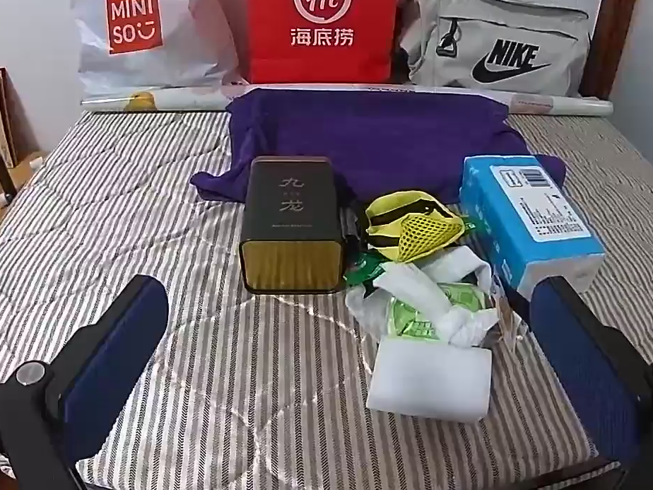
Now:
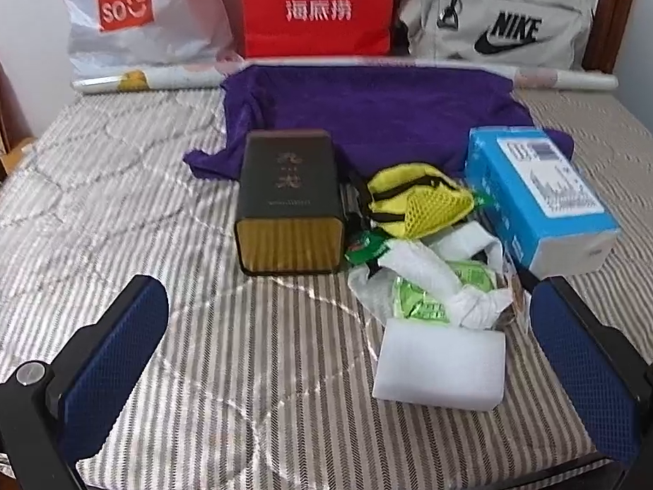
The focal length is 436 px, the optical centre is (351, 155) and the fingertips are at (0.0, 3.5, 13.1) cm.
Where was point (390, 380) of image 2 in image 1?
[383, 393]
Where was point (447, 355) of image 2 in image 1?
[437, 370]
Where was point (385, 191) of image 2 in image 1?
[382, 216]
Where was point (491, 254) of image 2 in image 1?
[480, 276]
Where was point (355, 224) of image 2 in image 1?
[353, 246]
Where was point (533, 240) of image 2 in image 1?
[522, 263]
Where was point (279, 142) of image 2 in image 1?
[282, 167]
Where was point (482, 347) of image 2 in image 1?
[469, 363]
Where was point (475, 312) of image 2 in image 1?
[463, 330]
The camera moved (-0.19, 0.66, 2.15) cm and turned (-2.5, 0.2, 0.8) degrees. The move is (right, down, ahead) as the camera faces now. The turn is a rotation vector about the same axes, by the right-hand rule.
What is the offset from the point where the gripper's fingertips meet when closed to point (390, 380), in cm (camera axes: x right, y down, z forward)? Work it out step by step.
In image 1: (383, 393)
Lens distortion: too large to triangulate
Depth ≈ 23.7 cm
Right of the camera ≈ 2.4 cm
Down from the camera ≈ 13.6 cm
Offset = (right, down, depth) − fingertips = (2.4, 13.6, 23.7) − (0.0, 3.5, 13.1) = (2.4, 10.1, 10.6) cm
Would closing now pinch that exact spot? no
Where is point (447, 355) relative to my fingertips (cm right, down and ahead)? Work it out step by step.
In image 1: (437, 370)
Lens distortion: too large to triangulate
Depth ≈ 24.4 cm
Right of the camera ≈ 6.0 cm
Down from the camera ≈ 12.3 cm
Offset = (right, down, depth) − fingertips = (6.0, 12.3, 24.4) − (0.0, 3.5, 13.1) = (6.0, 8.8, 11.3) cm
Would closing now pinch that exact spot? no
